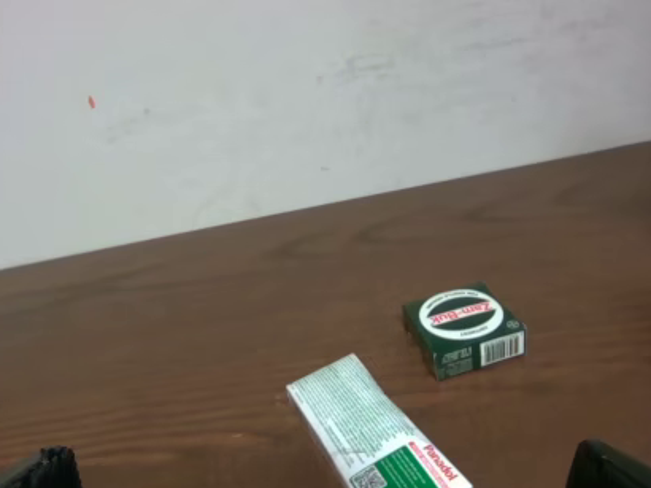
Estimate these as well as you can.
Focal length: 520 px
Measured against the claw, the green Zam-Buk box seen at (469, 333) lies right.
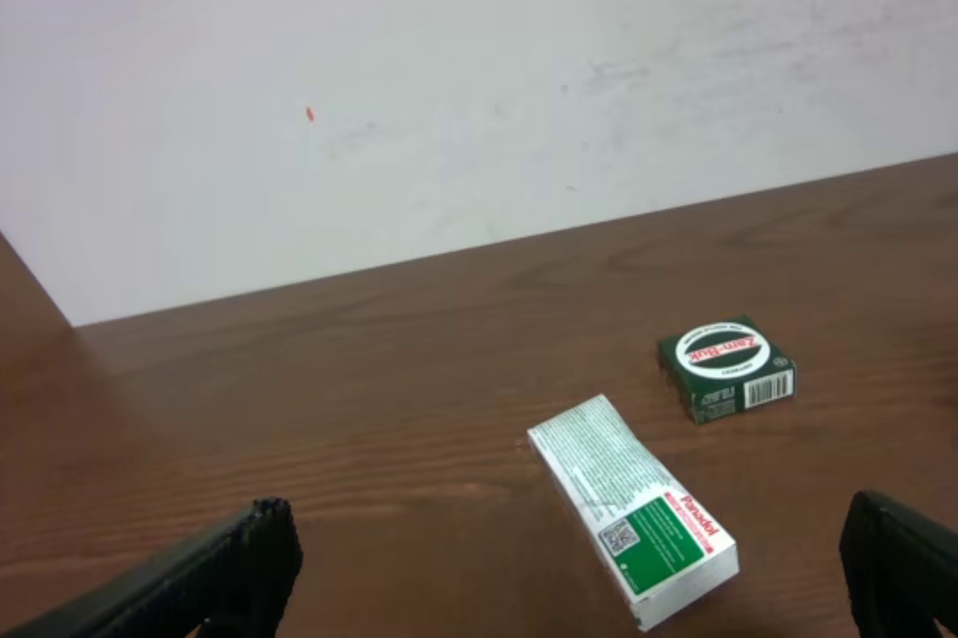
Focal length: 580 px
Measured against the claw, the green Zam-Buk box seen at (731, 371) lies right.
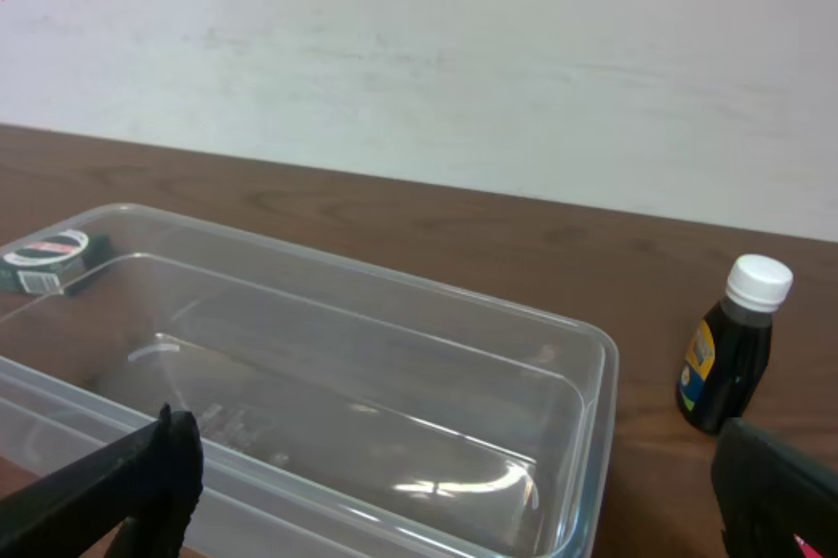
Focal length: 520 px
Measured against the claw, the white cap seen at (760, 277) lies right.
